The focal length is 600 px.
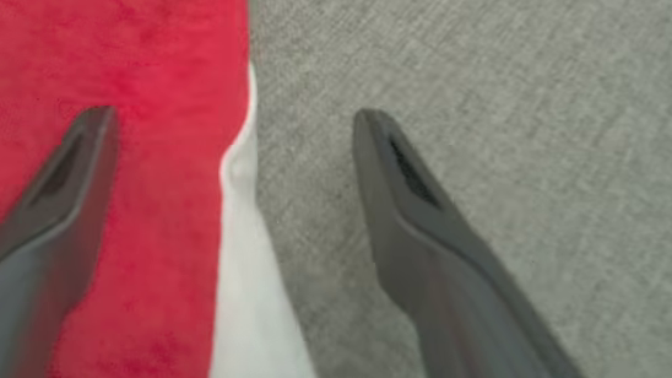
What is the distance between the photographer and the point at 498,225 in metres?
0.113

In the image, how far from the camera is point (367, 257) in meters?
0.105

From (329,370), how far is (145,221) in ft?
0.121

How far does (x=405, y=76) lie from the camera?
12.0cm

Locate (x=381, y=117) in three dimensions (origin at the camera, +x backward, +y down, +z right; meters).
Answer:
(-0.102, -0.012, 0.007)

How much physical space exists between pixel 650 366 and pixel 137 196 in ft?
0.289

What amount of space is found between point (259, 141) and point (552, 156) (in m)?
0.055

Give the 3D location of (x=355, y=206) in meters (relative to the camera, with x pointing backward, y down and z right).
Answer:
(-0.108, 0.003, 0.003)

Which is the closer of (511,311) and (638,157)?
(511,311)

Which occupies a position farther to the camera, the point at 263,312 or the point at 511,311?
the point at 263,312

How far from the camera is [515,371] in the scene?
0.230ft

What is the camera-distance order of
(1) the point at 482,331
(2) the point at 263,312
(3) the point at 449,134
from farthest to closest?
(3) the point at 449,134 > (2) the point at 263,312 > (1) the point at 482,331

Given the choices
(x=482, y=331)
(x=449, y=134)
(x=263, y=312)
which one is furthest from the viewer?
(x=449, y=134)

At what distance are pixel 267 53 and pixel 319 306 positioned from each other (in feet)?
0.158

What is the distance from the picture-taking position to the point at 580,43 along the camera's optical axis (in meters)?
0.133

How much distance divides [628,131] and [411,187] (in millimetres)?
57

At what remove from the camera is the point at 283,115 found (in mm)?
111

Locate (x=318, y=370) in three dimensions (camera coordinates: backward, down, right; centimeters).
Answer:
(-9.8, 2.8, -0.3)

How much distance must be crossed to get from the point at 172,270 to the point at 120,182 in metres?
0.017

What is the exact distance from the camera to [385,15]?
12.4cm

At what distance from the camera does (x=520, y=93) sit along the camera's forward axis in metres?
0.124

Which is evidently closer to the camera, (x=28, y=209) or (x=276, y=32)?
(x=28, y=209)

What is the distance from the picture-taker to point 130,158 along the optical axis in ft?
0.325
